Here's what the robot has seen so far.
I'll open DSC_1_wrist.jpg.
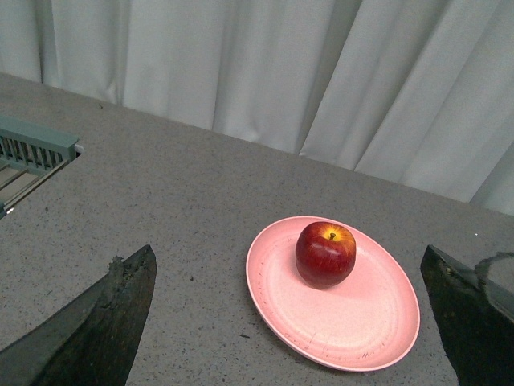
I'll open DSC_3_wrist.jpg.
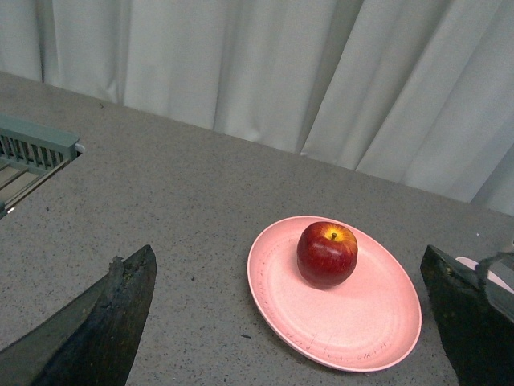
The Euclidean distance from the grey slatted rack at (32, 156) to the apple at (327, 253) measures 0.556 meters.
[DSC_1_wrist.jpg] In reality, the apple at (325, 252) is 0.072 meters wide.
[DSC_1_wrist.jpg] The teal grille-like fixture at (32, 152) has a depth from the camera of 0.575 meters.
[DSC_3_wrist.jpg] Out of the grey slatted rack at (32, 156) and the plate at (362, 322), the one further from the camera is the grey slatted rack.
